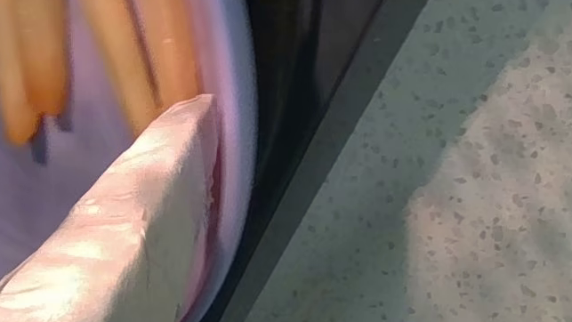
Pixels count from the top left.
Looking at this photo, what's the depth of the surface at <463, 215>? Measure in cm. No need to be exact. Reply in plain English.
Roughly 19cm.

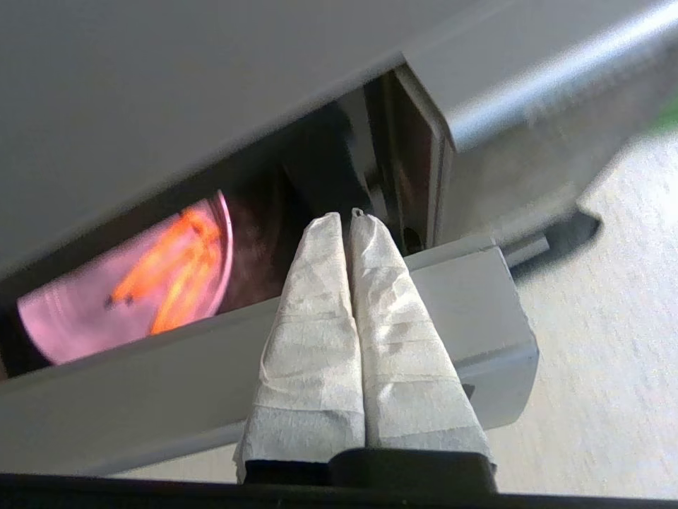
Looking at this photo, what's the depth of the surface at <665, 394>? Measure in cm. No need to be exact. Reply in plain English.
Roughly 34cm.

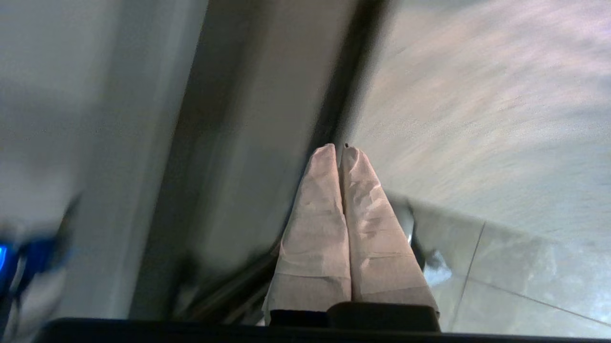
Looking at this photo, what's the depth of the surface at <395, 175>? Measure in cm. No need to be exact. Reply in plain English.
Roughly 34cm.

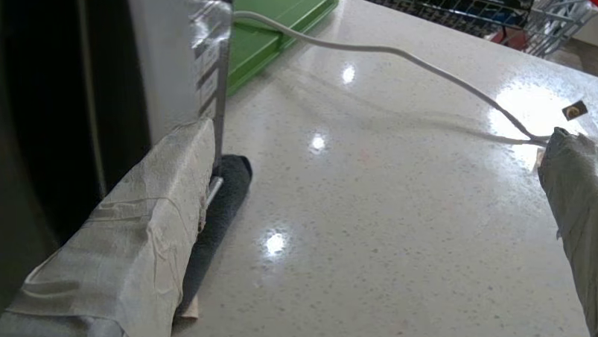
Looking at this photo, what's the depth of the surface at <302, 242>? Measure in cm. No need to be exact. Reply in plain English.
Roughly 36cm.

